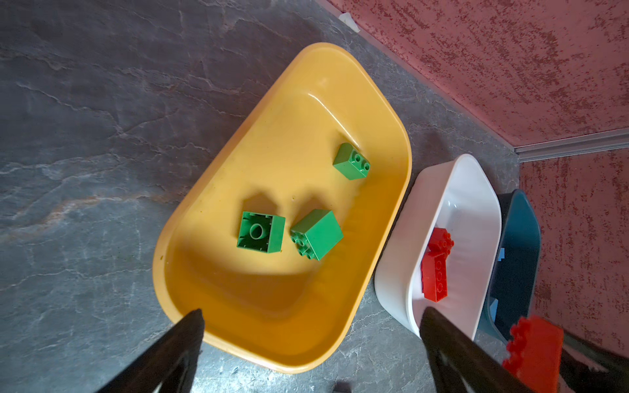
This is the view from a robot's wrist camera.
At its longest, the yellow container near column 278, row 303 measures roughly 0.244 m.
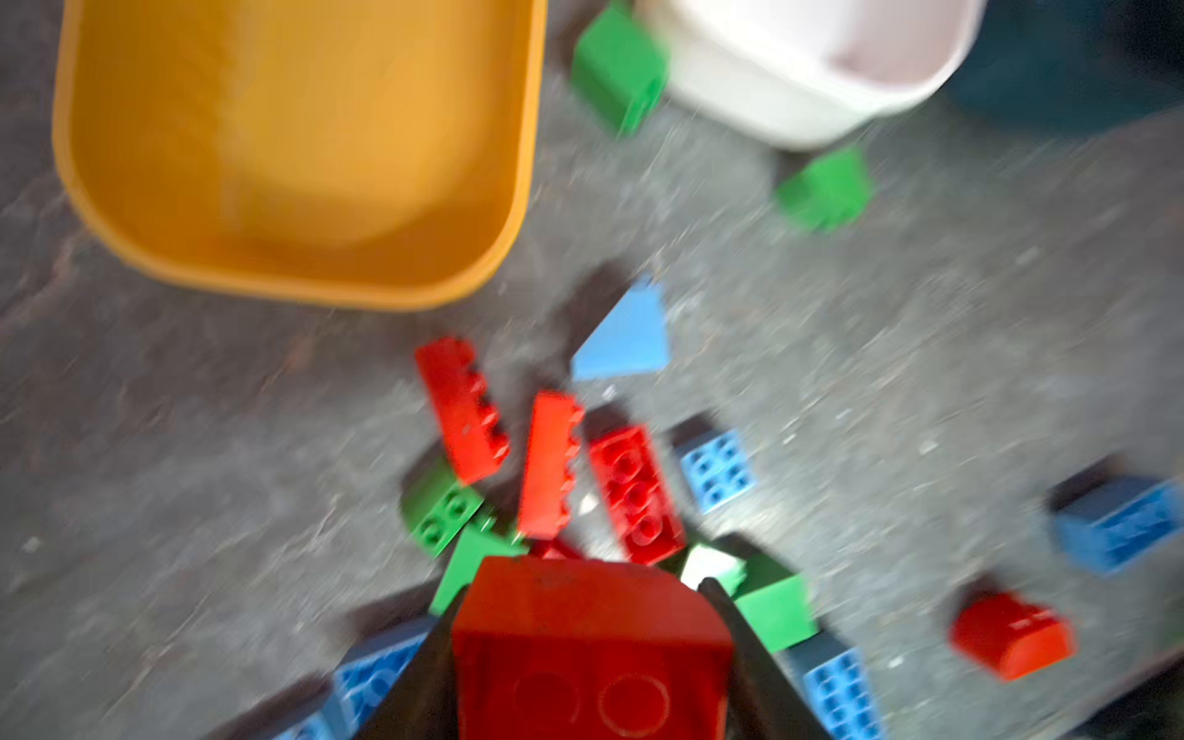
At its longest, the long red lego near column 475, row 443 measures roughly 0.063 m.
